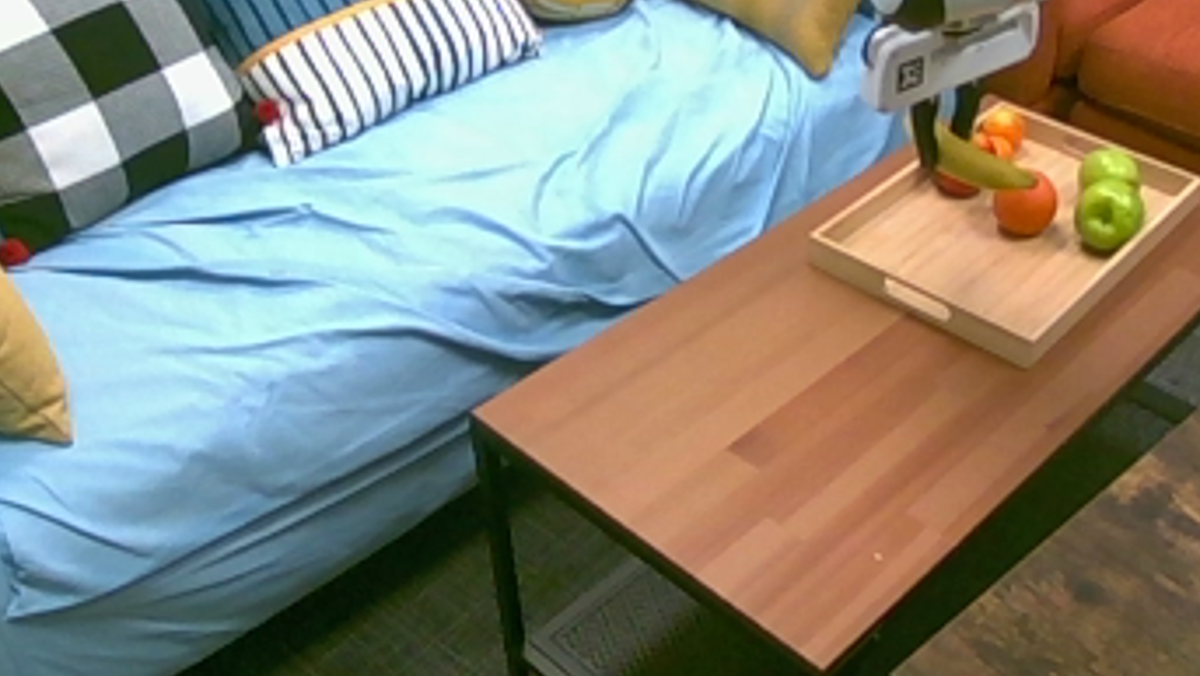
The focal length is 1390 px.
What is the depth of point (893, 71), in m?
1.289
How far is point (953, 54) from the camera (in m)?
1.323
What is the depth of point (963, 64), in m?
1.338
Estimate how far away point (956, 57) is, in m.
1.327
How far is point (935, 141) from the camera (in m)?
1.383
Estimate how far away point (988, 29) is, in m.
1.336
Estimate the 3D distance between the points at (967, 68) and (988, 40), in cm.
3.3
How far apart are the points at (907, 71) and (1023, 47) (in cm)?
14.5
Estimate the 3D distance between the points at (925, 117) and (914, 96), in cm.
4.4
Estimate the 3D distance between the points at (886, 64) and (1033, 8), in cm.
17.2
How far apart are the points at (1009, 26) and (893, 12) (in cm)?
24.4
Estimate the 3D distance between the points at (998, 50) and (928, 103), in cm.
8.7
